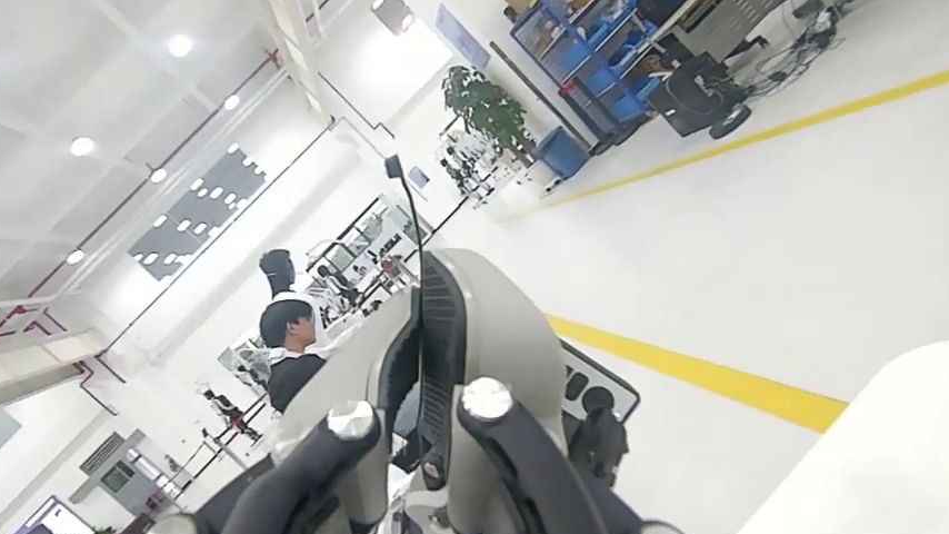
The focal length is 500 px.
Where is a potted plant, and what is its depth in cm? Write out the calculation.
Pixel: (486, 109)
Edges: (444, 77), (528, 139)
Size in the image = sqrt((528 - 444)^2 + (139 - 77)^2) = 104 px
Actual size: about 120.1 cm
Depth = focal length * actual size / size in the image = 500 * 120.1 / 104 = 577.4 cm
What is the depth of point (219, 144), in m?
7.197
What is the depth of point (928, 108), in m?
1.787
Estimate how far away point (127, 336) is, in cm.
716.8
